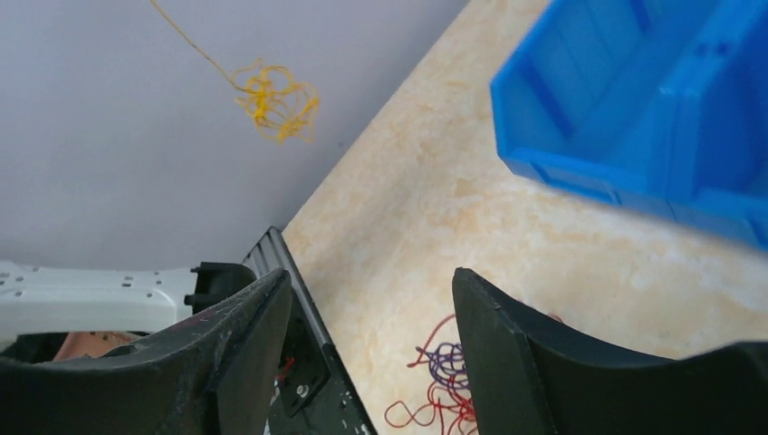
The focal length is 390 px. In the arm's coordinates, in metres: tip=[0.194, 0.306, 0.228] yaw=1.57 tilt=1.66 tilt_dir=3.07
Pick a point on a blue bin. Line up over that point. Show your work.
Blue bin: pixel (630, 82)
Where the gripper would land: (569, 427)
Offset right in the image ≈ 0.167 m
Offset up in the image ≈ 0.267 m
Image right, in the arm's axes = (cos(yaw), sin(yaw)) = (cos(1.57), sin(1.57)) = (0.001, 1.000)
Image up, in the arm's axes = (-sin(yaw), cos(yaw)) = (-1.000, 0.001)
Move = offset right · image right + offset up · image up = 0.167 · (0.001, 1.000) + 0.267 · (-1.000, 0.001) = (-0.267, 0.167) m
New position = tip + move = (0.194, 0.306) + (-0.267, 0.167) = (-0.073, 0.473) m
Distance to move = √((-0.267)² + 0.167²) = 0.315 m
Lined up before moving (within 0.02 m)? 0.315 ≥ 0.02, so no
